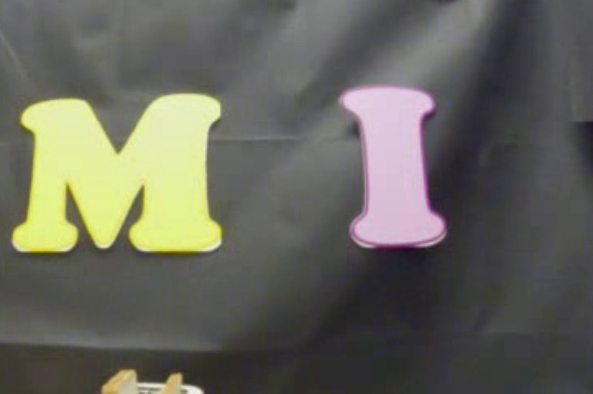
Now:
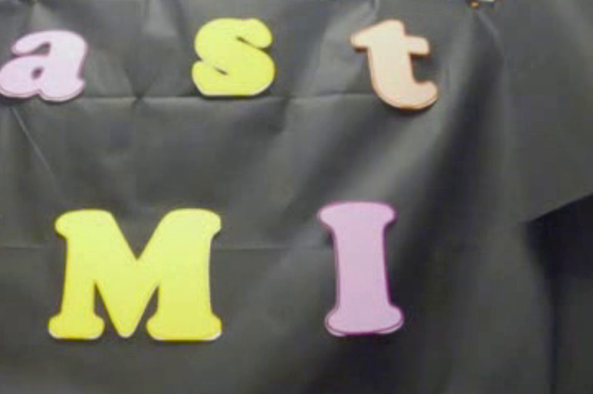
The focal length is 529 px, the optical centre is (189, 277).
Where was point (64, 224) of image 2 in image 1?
[32, 116]
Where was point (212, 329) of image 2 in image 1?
[210, 237]
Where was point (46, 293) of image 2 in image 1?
[11, 197]
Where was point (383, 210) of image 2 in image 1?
[420, 99]
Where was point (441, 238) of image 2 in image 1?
[486, 140]
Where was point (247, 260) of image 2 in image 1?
[252, 153]
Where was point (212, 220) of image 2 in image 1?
[210, 107]
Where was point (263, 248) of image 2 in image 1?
[273, 140]
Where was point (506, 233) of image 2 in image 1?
[562, 137]
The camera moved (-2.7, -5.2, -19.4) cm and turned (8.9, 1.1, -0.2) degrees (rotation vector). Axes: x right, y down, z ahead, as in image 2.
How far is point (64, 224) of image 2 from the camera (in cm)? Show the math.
Same point in image 1: (32, 116)
Lens distortion: too large to triangulate
Estimated depth ≈ 107.1 cm
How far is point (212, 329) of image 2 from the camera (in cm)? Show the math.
Same point in image 1: (210, 237)
Lens distortion: too large to triangulate
Estimated depth ≈ 102.4 cm
